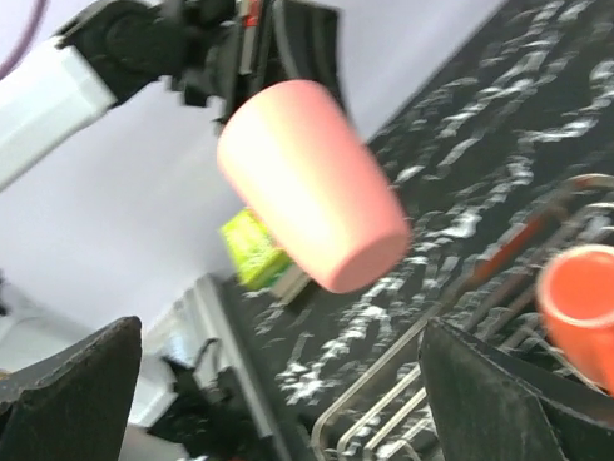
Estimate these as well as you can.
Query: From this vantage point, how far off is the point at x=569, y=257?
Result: 33.2 centimeters
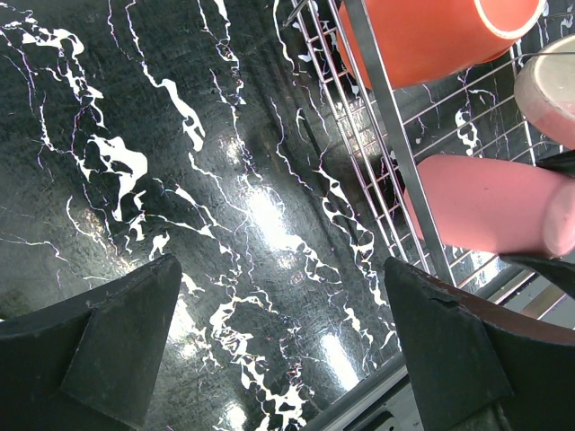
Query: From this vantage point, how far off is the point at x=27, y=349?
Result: 6.1 centimeters
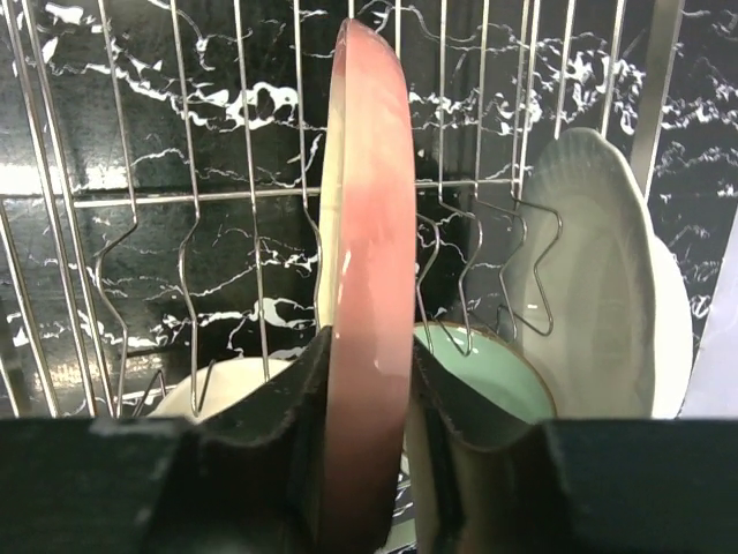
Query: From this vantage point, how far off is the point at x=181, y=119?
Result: 24.7 centimeters
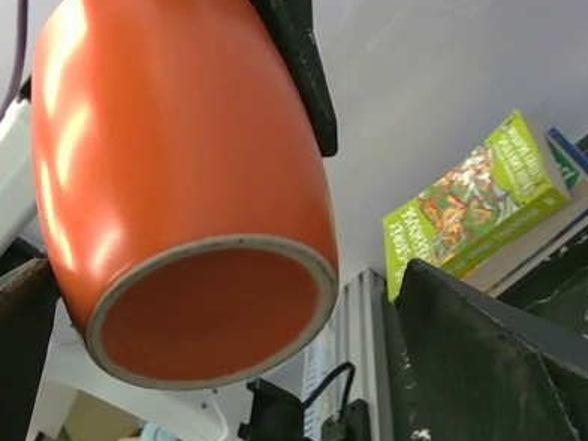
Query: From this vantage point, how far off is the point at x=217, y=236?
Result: 11.0 centimeters
